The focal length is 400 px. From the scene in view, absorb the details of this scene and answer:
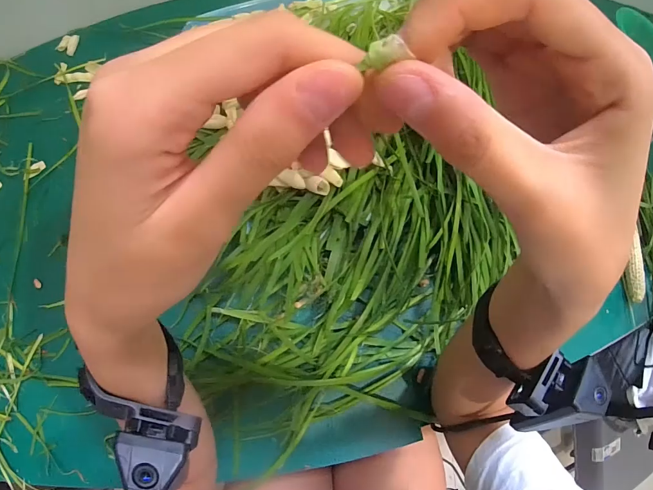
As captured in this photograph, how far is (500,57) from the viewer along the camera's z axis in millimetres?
118

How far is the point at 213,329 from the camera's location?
0.346 metres

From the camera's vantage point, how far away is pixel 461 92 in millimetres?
85

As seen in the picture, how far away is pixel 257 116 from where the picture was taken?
0.087m

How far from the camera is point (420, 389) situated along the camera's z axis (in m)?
0.351

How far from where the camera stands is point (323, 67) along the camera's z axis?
84mm

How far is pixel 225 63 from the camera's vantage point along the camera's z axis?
80mm

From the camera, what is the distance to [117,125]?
76 mm

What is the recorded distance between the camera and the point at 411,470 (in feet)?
1.559
